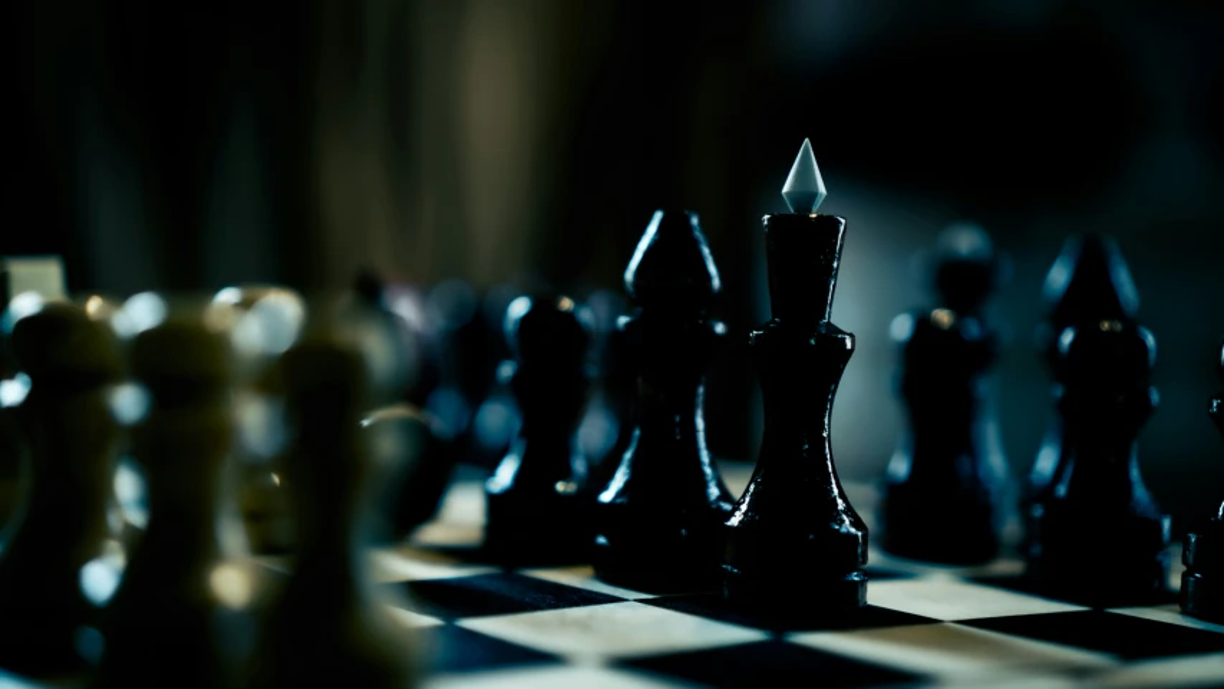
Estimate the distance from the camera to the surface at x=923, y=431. 0.372 m
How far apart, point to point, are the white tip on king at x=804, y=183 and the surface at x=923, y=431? 0.082 m
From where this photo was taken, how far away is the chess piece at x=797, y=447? 0.311 m
